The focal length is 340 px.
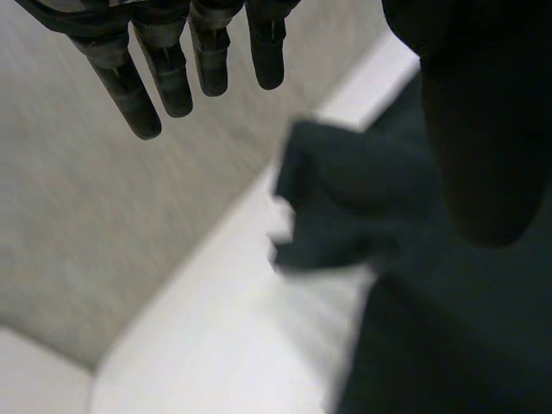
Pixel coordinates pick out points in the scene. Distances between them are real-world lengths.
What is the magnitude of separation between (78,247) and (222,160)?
1.126 ft

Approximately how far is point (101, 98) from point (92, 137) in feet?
0.253

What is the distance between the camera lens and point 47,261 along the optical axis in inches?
25.84

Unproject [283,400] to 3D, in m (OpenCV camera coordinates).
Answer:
(0.006, 0.171, 0.302)

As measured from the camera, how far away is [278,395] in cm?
31.0

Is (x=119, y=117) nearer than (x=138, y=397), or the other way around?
(x=138, y=397)

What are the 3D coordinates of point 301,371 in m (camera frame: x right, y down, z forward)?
(0.023, 0.150, 0.313)

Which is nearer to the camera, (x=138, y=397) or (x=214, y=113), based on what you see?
(x=138, y=397)

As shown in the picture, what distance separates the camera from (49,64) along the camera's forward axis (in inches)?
24.13

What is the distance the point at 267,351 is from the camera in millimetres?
364

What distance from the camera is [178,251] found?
0.753 m

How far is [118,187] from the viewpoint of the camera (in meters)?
0.687

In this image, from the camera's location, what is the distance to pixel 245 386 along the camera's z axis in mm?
349

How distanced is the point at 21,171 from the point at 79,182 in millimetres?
95

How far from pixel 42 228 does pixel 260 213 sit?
0.421m

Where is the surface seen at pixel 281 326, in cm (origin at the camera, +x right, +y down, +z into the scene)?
(0.5, 13.1, 37.9)

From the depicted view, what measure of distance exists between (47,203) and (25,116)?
16.3 cm

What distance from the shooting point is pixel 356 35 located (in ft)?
2.794

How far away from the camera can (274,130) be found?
803 millimetres

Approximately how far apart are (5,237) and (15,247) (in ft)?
0.083
